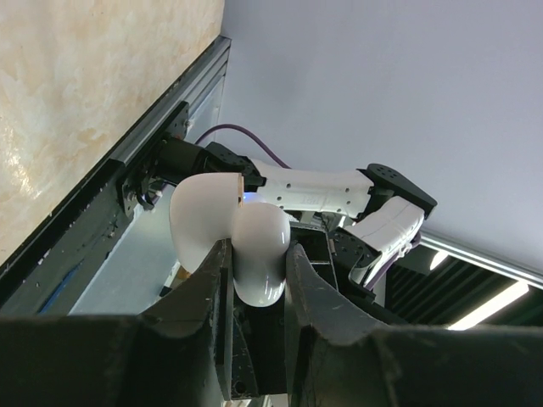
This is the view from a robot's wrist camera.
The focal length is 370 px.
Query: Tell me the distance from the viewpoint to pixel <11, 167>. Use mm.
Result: 253
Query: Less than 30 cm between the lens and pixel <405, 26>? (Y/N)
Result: N
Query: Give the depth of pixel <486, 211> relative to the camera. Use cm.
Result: 83.3
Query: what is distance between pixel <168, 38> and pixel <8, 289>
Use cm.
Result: 31.8
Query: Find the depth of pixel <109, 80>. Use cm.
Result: 34.0
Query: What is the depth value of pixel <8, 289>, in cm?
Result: 30.0
